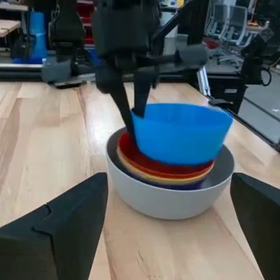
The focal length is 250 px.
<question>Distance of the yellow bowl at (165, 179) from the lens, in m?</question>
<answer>Roughly 0.257 m from the viewpoint.</answer>
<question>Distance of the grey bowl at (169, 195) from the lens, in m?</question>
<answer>Roughly 0.253 m from the viewpoint.</answer>
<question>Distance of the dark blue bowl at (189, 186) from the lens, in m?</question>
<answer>Roughly 0.265 m from the viewpoint.</answer>
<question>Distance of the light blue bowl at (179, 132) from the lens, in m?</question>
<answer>Roughly 0.239 m from the viewpoint.</answer>
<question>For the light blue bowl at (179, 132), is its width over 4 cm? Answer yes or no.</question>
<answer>yes</answer>
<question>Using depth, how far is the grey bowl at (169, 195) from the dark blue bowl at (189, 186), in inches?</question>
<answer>Around 1.0 in, point to point.</answer>
